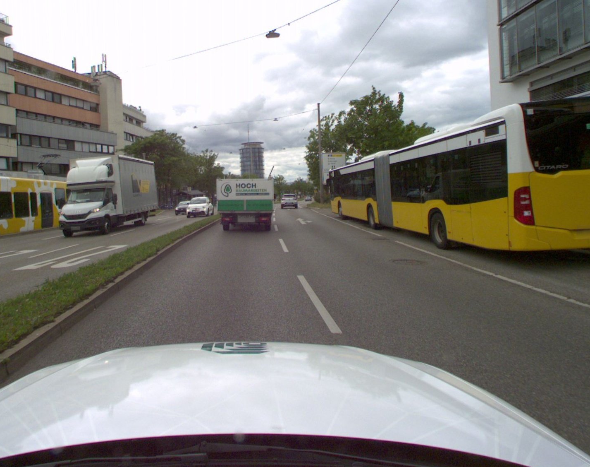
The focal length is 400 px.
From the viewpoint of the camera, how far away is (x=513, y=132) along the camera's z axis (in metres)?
7.83

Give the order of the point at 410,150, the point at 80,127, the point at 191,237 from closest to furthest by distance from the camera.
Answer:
1. the point at 410,150
2. the point at 191,237
3. the point at 80,127

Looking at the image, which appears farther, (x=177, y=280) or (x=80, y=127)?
(x=80, y=127)

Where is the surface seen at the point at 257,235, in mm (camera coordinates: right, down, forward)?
(-1442, 61, 14685)

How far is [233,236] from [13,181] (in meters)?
15.0

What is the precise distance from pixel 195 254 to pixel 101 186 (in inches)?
409

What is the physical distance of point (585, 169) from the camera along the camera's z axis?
7886 millimetres

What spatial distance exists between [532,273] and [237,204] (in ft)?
30.6

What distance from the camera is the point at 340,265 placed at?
877 centimetres

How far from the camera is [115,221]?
1778 cm

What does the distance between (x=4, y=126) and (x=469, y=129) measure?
50.3m

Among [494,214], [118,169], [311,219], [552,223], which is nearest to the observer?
[552,223]

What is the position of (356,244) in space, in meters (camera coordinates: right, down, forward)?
(1.64, 0.28, 12.04)

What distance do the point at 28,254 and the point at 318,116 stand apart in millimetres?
36239

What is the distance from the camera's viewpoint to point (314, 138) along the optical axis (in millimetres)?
44796

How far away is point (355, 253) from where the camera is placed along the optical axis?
1052cm

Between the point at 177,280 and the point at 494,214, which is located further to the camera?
the point at 494,214

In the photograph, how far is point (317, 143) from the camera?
44.9m

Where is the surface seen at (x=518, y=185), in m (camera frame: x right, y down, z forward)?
(3.90, -0.89, 7.91)

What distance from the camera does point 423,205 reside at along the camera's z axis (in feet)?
39.2

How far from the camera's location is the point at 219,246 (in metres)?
11.4

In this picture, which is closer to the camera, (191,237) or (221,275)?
(221,275)

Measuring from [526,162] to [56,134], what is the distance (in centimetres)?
6174
